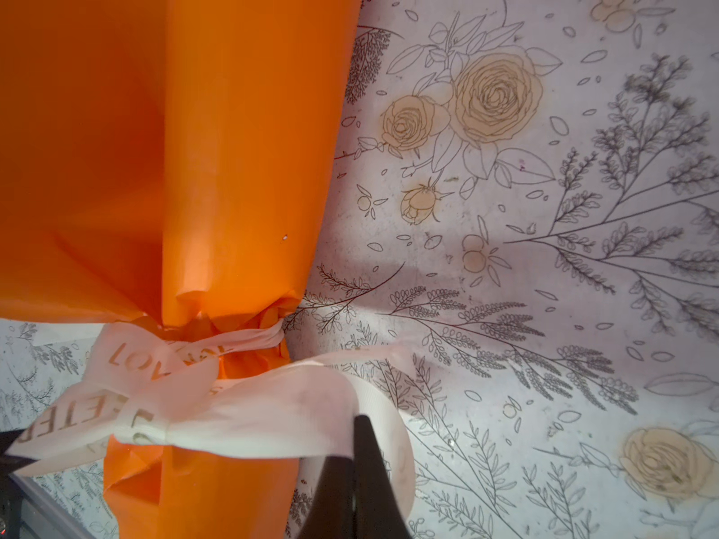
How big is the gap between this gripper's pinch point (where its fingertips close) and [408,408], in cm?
7.6

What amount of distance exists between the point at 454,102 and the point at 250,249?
0.384 feet

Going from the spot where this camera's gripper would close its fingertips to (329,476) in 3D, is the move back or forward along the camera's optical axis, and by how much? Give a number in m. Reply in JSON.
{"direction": "back", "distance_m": 0.025}

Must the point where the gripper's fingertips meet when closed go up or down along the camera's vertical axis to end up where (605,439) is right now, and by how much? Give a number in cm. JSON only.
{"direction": "down", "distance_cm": 1.9}

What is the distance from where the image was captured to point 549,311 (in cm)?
13.7

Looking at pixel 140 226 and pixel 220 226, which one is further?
pixel 140 226

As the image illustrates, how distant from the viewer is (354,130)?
0.547 ft

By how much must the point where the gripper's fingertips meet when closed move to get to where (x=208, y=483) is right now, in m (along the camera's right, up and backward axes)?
(-0.059, -0.033, -0.028)

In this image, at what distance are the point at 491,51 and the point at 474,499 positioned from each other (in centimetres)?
20.2

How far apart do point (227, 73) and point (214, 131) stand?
0.75 inches

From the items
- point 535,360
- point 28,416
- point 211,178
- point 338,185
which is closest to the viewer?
point 211,178

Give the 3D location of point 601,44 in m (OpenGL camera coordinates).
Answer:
(0.101, 0.088, -0.126)

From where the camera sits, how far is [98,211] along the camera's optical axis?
0.142 metres

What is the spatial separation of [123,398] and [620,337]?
0.200 metres

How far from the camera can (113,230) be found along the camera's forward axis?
0.147m

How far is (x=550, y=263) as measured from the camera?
0.446ft

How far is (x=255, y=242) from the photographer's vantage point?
0.126 metres

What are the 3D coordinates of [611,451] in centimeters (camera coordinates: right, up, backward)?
(10.7, -7.2, -13.1)

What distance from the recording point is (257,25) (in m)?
0.105

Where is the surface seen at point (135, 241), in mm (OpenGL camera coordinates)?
(-116, 14, -155)

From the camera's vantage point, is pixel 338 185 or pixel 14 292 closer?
pixel 14 292

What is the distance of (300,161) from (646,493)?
192mm

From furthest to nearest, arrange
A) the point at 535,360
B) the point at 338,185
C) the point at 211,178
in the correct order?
the point at 338,185 > the point at 535,360 > the point at 211,178

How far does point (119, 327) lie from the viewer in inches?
5.27

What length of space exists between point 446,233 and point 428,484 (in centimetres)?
12.2

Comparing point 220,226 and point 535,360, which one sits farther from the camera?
point 535,360

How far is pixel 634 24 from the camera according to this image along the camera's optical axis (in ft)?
0.399
